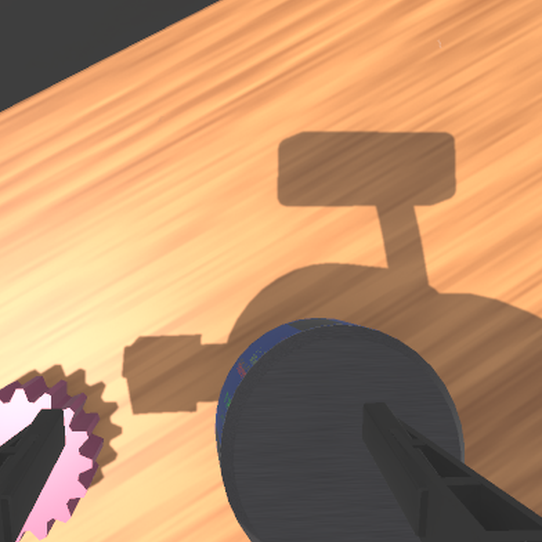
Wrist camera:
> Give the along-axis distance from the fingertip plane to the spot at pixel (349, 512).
8 mm or so.
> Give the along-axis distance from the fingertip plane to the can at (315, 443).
13 mm or so.
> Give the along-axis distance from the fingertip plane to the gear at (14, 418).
23 mm or so.
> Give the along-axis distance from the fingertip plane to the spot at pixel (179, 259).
60 mm or so.
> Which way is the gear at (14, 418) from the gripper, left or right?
Left, that's it.
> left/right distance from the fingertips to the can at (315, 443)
I'd say 34 mm right.
